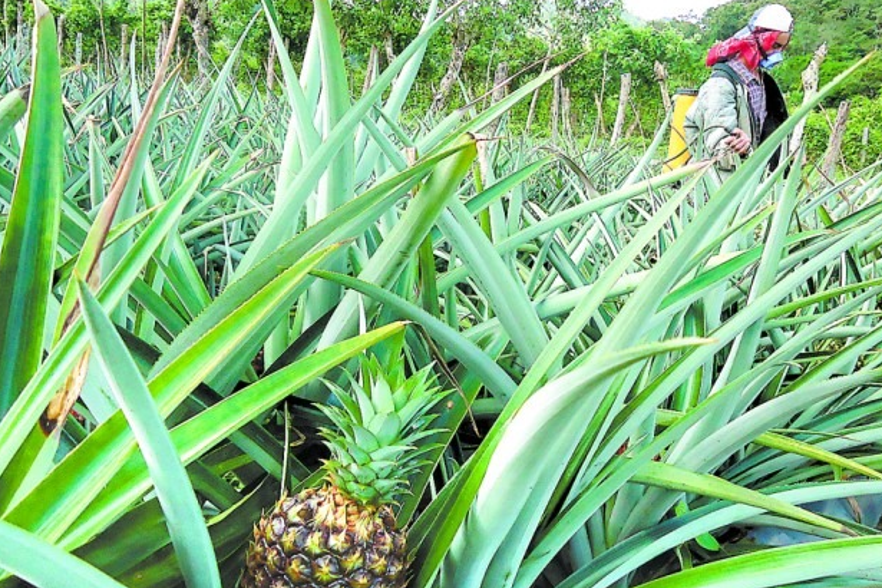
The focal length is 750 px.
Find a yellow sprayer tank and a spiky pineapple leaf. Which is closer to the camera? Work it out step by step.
Yellow sprayer tank: pixel (679, 129), depth ≈ 344.0 cm
Spiky pineapple leaf: pixel (162, 473), depth ≈ 84.6 cm
Depths: 84.6 < 344.0
Closer: spiky pineapple leaf
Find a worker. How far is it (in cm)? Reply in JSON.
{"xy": [740, 92], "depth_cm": 327.1}
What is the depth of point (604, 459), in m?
1.112
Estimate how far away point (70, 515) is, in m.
0.867
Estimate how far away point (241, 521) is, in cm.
101.0
